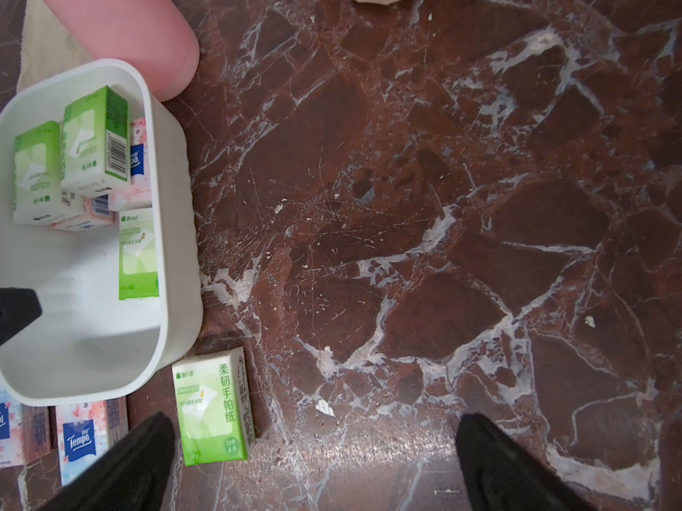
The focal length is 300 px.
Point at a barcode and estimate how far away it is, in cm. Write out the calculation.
Position in the image: (115, 145)
Edge pixels: (117, 135), (117, 173)
Span in the image = 173 - 135 = 38 px
Physical span: about 3.0 cm
Depth = focal length * physical span / span in the image = 300 * 3.0 / 38 = 23.7 cm
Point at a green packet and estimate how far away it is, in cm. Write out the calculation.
Position in the image: (210, 378)
Edge pixels: (177, 411), (250, 402)
Span in the image = sqrt((250 - 177)^2 + (411 - 402)^2) = 74 px
Physical span: about 5.6 cm
Depth = focal length * physical span / span in the image = 300 * 5.6 / 74 = 22.7 cm
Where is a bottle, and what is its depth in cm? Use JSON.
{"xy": [127, 23], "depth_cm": 23.4}
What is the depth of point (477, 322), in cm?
22.4
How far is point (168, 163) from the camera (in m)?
0.248
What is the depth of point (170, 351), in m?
0.217
